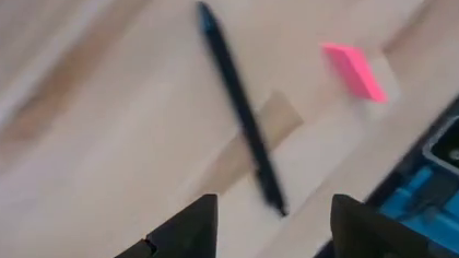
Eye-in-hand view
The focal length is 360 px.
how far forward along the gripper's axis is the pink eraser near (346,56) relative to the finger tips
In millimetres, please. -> 118 mm
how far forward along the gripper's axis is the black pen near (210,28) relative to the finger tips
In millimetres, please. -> 92 mm
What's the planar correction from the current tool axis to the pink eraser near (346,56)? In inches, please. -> right 1.9 in / up 1.4 in
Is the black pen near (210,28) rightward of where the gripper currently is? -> nope
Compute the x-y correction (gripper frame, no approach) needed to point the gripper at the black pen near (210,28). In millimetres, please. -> left 30 mm / up 52 mm
